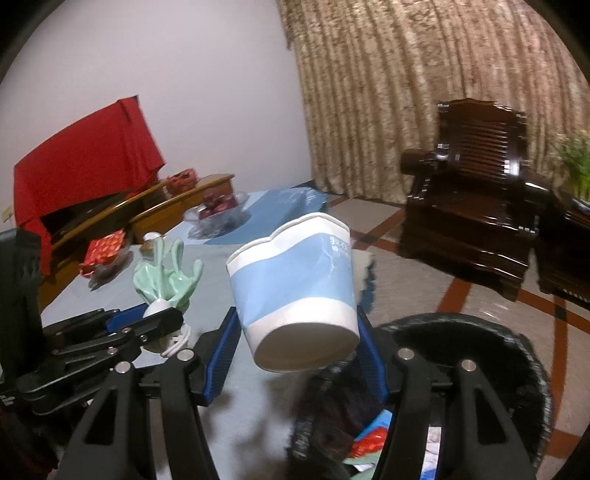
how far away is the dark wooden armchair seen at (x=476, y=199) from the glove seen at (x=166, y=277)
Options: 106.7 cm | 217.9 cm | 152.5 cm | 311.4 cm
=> 152.5 cm
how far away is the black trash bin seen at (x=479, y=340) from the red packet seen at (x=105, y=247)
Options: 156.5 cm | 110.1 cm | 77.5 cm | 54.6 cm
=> 110.1 cm
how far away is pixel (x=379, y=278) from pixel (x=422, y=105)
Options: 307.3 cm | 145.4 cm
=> 145.4 cm
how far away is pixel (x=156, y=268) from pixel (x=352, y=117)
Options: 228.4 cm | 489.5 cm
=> 228.4 cm
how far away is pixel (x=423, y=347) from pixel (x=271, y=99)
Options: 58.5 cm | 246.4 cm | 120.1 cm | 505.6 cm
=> 246.4 cm
